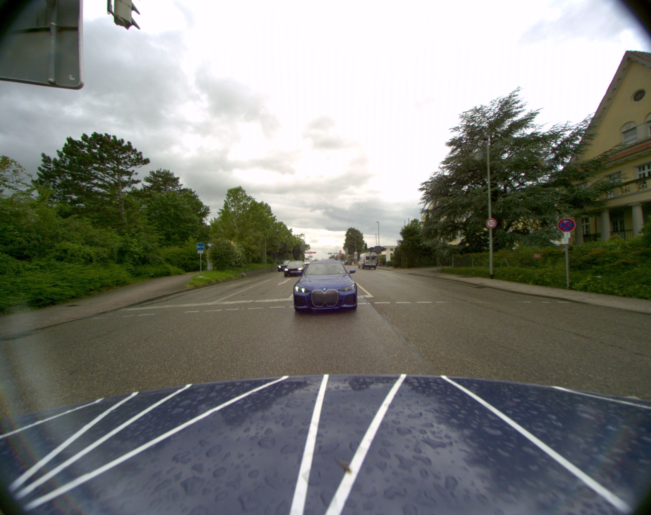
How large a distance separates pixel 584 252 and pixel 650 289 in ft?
9.79

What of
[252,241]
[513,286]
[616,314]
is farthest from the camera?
[252,241]

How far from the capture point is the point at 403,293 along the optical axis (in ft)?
33.9

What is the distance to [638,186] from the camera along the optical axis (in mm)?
16037

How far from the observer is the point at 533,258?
12690 millimetres

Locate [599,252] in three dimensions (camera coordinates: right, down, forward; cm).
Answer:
(1059, -30, 888)

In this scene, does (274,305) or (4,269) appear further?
(4,269)

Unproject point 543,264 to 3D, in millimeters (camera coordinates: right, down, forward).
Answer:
(10355, 232, 10926)

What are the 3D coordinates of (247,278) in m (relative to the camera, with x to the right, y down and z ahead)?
(-7.69, 1.81, 22.17)

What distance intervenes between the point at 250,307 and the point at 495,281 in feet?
45.9

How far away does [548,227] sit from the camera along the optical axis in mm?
15136

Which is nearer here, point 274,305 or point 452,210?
point 274,305

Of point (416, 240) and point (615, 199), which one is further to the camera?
point (416, 240)

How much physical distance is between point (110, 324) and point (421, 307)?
955 centimetres

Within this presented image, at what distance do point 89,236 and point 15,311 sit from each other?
6.93 m

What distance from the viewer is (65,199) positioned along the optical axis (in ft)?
62.2

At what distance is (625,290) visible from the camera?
8127 mm

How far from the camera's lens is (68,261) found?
37.0 feet

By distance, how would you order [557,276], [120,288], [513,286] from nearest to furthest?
[557,276] → [513,286] → [120,288]

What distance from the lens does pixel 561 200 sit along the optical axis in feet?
57.0

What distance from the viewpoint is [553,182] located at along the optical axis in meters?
19.4

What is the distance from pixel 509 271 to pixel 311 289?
1256 cm

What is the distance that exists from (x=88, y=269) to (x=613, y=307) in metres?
22.2
